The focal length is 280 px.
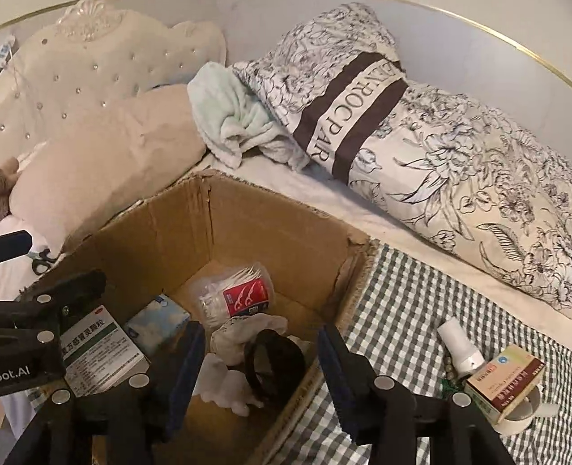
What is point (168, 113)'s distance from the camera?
0.567 metres

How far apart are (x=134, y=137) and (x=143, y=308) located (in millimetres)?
376

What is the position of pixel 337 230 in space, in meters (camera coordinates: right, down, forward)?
(0.050, -0.003, 0.265)

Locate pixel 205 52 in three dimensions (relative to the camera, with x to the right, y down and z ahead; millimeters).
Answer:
(-415, -1009, 1247)

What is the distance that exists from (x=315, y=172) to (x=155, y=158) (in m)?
0.363

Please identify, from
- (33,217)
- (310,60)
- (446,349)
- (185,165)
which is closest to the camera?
(446,349)

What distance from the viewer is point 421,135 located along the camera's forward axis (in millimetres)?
444

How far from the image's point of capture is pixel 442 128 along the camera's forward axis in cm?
45.3

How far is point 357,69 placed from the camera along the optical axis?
48.1cm

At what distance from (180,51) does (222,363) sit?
1.445 meters

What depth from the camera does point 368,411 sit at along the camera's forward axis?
0.067 m

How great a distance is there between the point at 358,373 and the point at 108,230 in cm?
25.1

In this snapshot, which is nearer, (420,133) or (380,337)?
(380,337)

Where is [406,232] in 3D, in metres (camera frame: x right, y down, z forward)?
(0.241, -0.003, 0.519)

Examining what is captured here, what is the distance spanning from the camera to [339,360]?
0.292 ft

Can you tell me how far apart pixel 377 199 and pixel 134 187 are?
44.8 cm

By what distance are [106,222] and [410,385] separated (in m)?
0.517

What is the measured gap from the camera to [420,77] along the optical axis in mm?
931

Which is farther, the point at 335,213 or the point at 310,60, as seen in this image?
the point at 310,60

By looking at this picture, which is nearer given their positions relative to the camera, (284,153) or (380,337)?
(380,337)

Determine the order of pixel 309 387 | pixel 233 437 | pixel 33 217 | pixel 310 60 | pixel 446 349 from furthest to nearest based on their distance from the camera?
pixel 310 60 → pixel 33 217 → pixel 446 349 → pixel 233 437 → pixel 309 387

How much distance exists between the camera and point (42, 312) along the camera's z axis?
0.073 meters

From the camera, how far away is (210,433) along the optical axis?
0.217m
